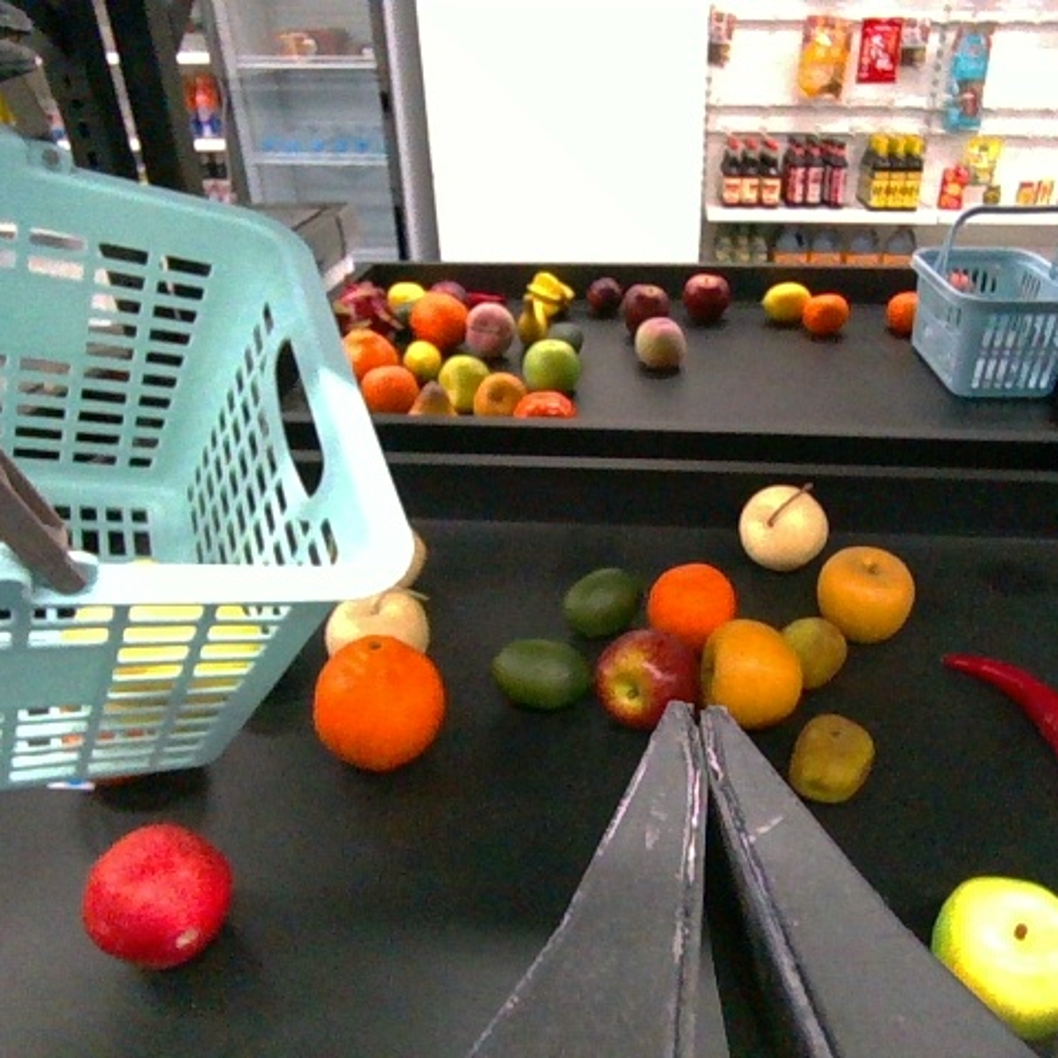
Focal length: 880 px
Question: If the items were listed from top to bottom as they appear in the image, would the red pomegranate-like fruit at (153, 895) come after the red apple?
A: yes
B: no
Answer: A

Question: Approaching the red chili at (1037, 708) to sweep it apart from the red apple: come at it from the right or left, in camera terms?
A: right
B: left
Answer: B

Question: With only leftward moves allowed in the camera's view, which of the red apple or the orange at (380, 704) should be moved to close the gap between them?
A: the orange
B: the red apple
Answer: B

